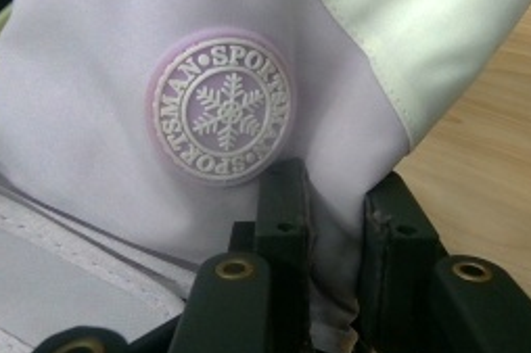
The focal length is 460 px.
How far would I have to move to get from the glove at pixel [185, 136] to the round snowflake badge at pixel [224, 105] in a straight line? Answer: 0.010 m
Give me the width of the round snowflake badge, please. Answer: 0.027 m
